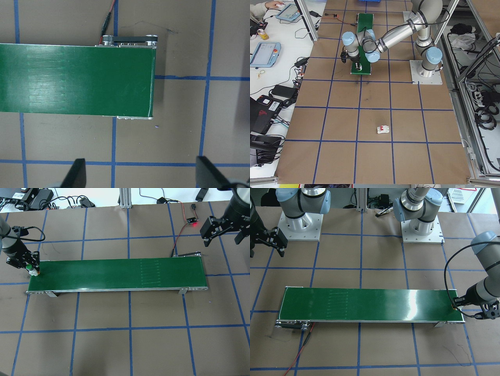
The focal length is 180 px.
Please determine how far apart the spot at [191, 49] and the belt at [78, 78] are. The real-world distance between the spot at [191, 49] and the belt at [78, 78] is approximately 0.283 metres.
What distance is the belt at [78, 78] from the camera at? The belt at [78, 78] lies at roughly 0.392 metres from the camera.
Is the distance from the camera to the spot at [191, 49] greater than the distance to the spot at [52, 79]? yes
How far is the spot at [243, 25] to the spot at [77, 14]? The direct distance between the spot at [243, 25] and the spot at [77, 14] works out to 0.410 metres.
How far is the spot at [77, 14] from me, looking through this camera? From the viewpoint of this photo, the spot at [77, 14] is 0.436 metres away.
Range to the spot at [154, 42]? The depth of the spot at [154, 42] is 0.378 metres.
